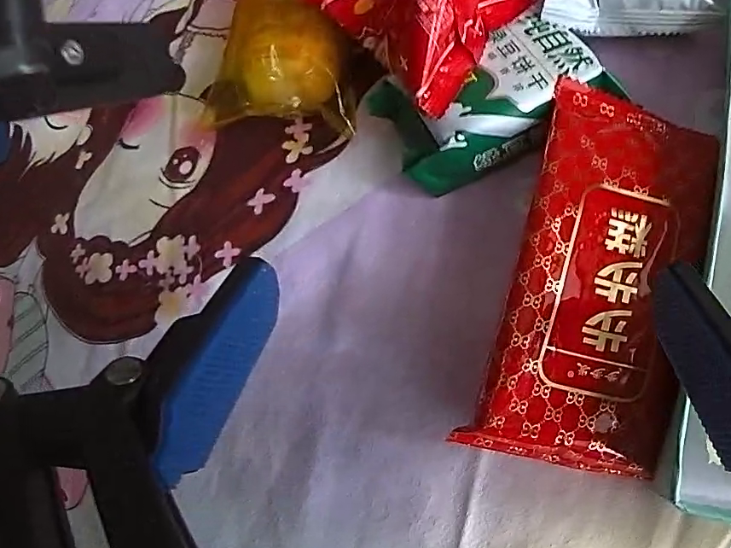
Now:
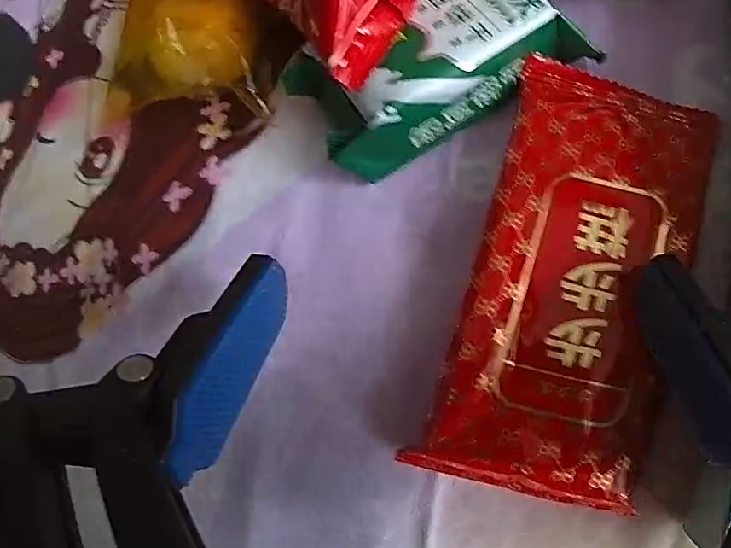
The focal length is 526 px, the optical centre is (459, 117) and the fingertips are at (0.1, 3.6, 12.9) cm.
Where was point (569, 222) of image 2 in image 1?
[598, 226]
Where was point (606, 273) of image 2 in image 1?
[631, 270]
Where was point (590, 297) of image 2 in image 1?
[618, 291]
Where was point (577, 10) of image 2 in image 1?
[616, 60]
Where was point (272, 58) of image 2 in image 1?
[355, 85]
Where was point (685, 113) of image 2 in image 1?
[690, 135]
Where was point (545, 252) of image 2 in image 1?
[579, 252]
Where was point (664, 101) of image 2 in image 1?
[673, 123]
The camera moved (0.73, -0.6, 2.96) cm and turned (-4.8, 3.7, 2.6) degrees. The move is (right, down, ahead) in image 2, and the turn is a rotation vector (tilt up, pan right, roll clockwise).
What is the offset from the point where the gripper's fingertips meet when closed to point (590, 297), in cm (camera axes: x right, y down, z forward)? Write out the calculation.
In image 1: (618, 291)
Lens distortion: large, but it mostly cancels out here
Without the rotation = (618, 291) rotated by (4.8, -3.7, -2.6) degrees = (585, 235)
Parallax in y = 235 - 297 = -62 px
Pixels from centre = 235 - 117 = 118 px
Depth = (focal length * move down - pixels from centre * move ahead) / parallax = (526 * (-0.6) - 118 * 2.96) / (-62) = (-315.6 - 349.28) / (-62) = -664.88 / (-62) = 10.7 cm
Right of the camera ≈ 2.8 cm
Down from the camera ≈ 3.9 cm
From the fingertips = (right, down, depth) - fingertips = (2.8, 3.9, 10.7) - (0.1, 3.6, 12.9) = (2.7, 0.3, -2.2) cm
Between the fingers? maybe
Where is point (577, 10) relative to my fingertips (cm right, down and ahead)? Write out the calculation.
In image 1: (616, 60)
Lens distortion: small
Without the rotation = (616, 60) rotated by (4.8, -3.7, -2.6) degrees = (578, 10)
Parallax in x = 578 - 577 = 1 px, too small to triangulate
Depth ≈ 16.8 cm
Right of the camera ≈ 3.9 cm
Down from the camera ≈ -3.5 cm
From the fingertips = (right, down, depth) - fingertips = (3.9, -3.5, 16.8) - (0.1, 3.6, 12.9) = (3.8, -7.1, 3.9) cm
Between the fingers? no
